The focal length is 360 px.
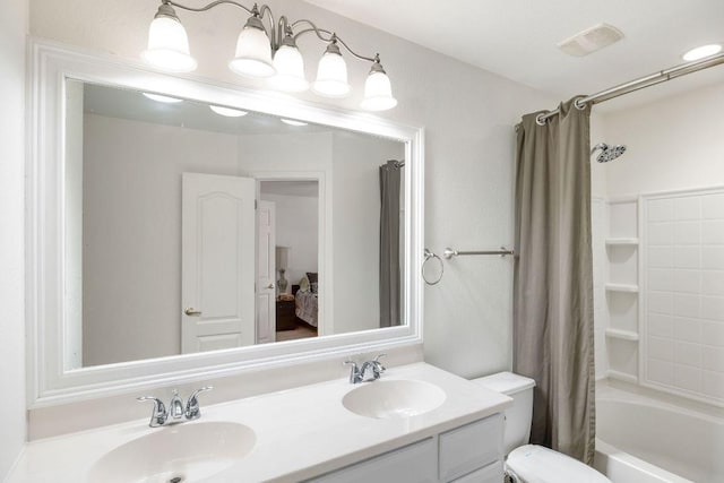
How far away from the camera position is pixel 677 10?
149cm

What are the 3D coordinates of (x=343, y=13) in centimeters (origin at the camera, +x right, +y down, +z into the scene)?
(-8, -97, 152)

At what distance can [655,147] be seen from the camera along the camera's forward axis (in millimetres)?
2465

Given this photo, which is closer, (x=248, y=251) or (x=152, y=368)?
(x=152, y=368)

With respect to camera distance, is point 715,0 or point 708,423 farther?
point 708,423

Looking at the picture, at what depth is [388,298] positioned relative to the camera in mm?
1704

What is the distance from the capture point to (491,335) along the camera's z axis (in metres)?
2.04

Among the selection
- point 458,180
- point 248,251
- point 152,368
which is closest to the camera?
point 152,368

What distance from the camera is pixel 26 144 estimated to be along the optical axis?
97 centimetres

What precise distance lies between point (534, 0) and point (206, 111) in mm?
1355

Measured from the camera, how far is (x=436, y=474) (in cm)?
115

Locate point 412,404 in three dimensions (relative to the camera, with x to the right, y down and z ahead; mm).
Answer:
(207, 670, 1477)

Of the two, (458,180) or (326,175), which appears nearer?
(326,175)

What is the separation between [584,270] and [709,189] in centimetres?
121

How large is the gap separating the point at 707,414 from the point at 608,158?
1.68 meters

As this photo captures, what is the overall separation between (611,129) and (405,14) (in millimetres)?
2086

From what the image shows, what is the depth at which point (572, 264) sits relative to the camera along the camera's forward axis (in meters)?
1.78

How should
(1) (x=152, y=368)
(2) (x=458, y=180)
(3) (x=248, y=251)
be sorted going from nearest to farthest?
(1) (x=152, y=368) < (3) (x=248, y=251) < (2) (x=458, y=180)

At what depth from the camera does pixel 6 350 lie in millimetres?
841

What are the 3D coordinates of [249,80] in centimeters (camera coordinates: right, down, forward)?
(-42, -60, 134)

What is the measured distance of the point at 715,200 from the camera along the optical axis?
2.17 m

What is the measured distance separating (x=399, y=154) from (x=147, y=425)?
1.43 m

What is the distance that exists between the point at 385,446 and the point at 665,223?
8.18 ft
